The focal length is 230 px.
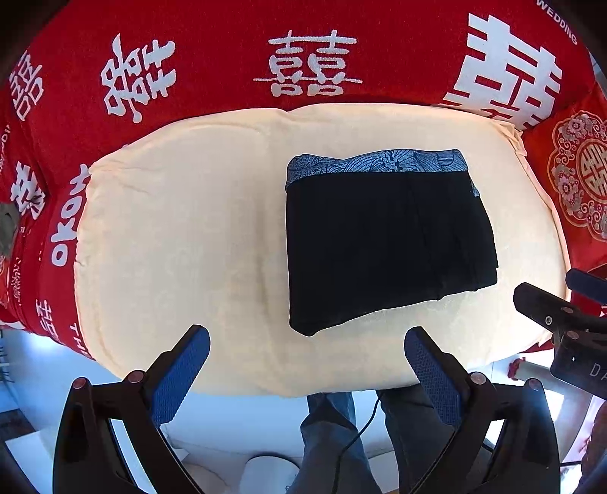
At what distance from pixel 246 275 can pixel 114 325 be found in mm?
301

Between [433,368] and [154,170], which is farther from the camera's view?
[154,170]

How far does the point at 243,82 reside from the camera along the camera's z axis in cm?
34.4

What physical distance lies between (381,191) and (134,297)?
16.94 inches

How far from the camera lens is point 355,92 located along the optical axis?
1.192 ft

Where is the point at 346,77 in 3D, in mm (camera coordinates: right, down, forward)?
(79, -335, 331)

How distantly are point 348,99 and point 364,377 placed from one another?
505 mm

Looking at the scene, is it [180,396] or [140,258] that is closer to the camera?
[180,396]

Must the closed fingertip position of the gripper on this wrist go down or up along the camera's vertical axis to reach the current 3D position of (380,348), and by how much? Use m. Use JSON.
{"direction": "down", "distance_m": 0.091}

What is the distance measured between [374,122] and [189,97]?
14.72 inches

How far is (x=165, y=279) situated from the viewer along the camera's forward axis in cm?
33.3

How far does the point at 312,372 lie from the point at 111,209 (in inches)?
20.31

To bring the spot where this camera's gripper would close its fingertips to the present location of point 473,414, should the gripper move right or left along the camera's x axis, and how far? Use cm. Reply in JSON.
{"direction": "right", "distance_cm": 5.4}

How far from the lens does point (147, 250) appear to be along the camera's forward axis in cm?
34.4

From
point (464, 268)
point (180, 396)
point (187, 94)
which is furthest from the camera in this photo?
point (187, 94)

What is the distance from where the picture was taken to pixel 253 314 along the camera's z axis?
0.32 m

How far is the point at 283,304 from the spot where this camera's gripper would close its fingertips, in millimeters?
191

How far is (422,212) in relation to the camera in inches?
10.25

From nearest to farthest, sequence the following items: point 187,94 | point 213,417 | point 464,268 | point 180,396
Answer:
1. point 180,396
2. point 464,268
3. point 187,94
4. point 213,417

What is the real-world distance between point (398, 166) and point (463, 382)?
28.2cm

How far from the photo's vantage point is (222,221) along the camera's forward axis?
348 millimetres

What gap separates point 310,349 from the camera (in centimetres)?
30.8

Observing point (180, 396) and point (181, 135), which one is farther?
point (181, 135)

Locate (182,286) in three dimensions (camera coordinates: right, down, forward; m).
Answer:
(-0.192, 0.044, 0.330)

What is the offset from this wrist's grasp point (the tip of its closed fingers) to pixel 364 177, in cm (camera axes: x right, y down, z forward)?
(7.7, -13.8, 14.9)

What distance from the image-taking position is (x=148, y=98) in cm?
31.3

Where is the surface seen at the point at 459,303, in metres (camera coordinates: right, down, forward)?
(0.237, 0.068, 0.295)
